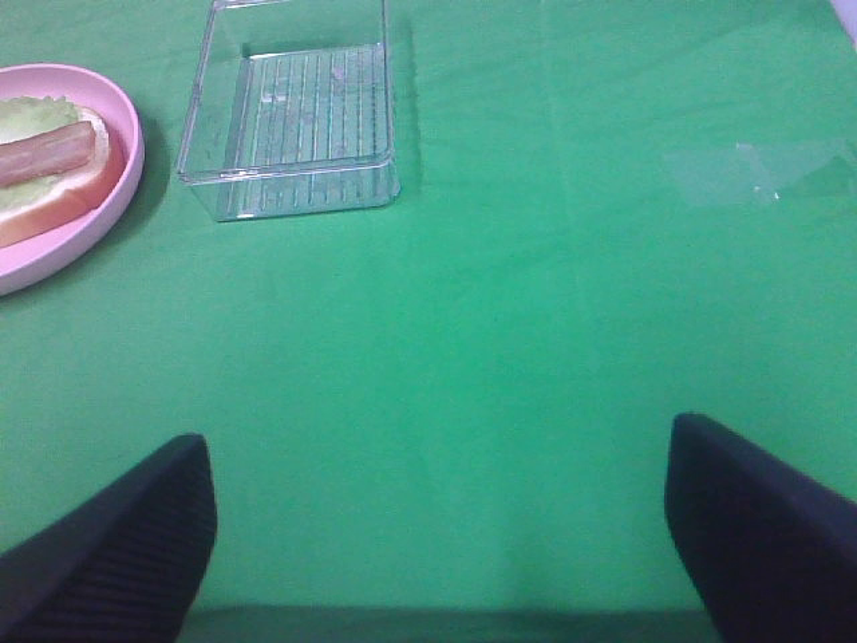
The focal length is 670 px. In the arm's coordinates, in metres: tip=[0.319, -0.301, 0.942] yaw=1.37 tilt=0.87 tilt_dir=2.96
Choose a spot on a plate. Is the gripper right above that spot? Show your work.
Plate: pixel (31, 260)
Going straight down, the gripper lands at: (426, 590)
Gap right in the image ≈ -0.232 m
Gap up in the image ≈ 0.180 m
Image right, in the arm's axes = (cos(yaw), sin(yaw)) = (cos(1.37), sin(1.37)) = (0.199, 0.980)
Image up, in the arm's axes = (-sin(yaw), cos(yaw)) = (-0.980, 0.199)
Move = gap right * image right + gap up * image up = -0.232 * (0.199, 0.980) + 0.180 * (-0.980, 0.199) = (-0.223, -0.192) m
Goal = tip + move = (0.319, -0.301) + (-0.223, -0.192) = (0.096, -0.493) m
Length of the move = sqrt((-0.223)^2 + (-0.192)^2) = 0.294 m
Lined up (within 0.02 m)? 0.294 >= 0.02, so no
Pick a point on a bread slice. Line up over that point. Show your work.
Bread slice: pixel (78, 190)
Going straight down, the gripper lands at: (426, 590)
Gap right in the image ≈ -0.225 m
Gap up in the image ≈ 0.242 m
Image right, in the arm's axes = (cos(yaw), sin(yaw)) = (cos(1.37), sin(1.37)) = (0.199, 0.980)
Image up, in the arm's axes = (-sin(yaw), cos(yaw)) = (-0.980, 0.199)
Move = gap right * image right + gap up * image up = -0.225 * (0.199, 0.980) + 0.242 * (-0.980, 0.199) = (-0.282, -0.172) m
Goal = tip + move = (0.319, -0.301) + (-0.282, -0.172) = (0.037, -0.473) m
Length of the move = sqrt((-0.282)^2 + (-0.172)^2) = 0.330 m
Already lined up (within 0.02 m)? 0.330 >= 0.02, so no
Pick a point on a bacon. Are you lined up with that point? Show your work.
Bacon: pixel (58, 150)
Going straight down, the gripper lands at: (426, 590)
Gap right in the image ≈ -0.243 m
Gap up in the image ≈ 0.270 m
Image right, in the arm's axes = (cos(yaw), sin(yaw)) = (cos(1.37), sin(1.37)) = (0.199, 0.980)
Image up, in the arm's axes = (-sin(yaw), cos(yaw)) = (-0.980, 0.199)
Move = gap right * image right + gap up * image up = -0.243 * (0.199, 0.980) + 0.270 * (-0.980, 0.199) = (-0.313, -0.184) m
Goal = tip + move = (0.319, -0.301) + (-0.313, -0.184) = (0.006, -0.485) m
Length of the move = sqrt((-0.313)^2 + (-0.184)^2) = 0.363 m
Lined up (within 0.02 m)? 0.363 >= 0.02, so no
